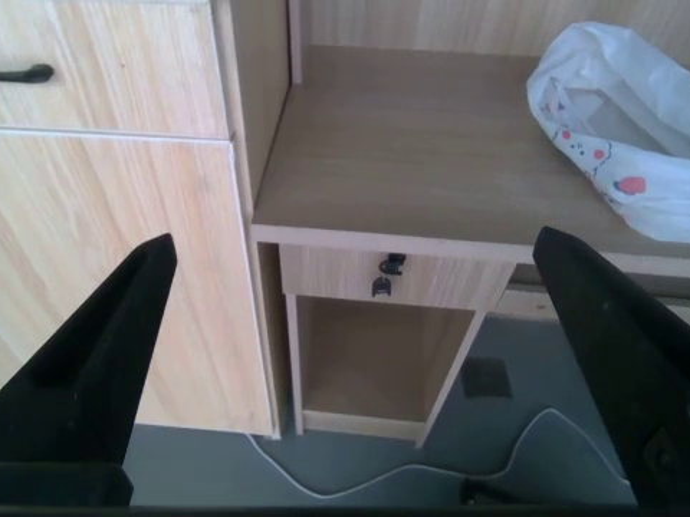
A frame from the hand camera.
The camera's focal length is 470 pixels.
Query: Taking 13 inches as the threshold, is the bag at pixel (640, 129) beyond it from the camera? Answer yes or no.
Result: yes
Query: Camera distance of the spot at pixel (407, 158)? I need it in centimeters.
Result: approximately 64.3 centimeters
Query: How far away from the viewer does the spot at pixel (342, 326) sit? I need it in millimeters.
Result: approximately 1150 millimeters
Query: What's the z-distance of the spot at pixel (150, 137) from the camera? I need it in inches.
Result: approximately 18.1 inches
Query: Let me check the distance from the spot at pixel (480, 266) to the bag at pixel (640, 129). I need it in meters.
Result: approximately 0.316 meters
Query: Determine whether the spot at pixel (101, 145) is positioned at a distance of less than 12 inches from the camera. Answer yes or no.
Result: no
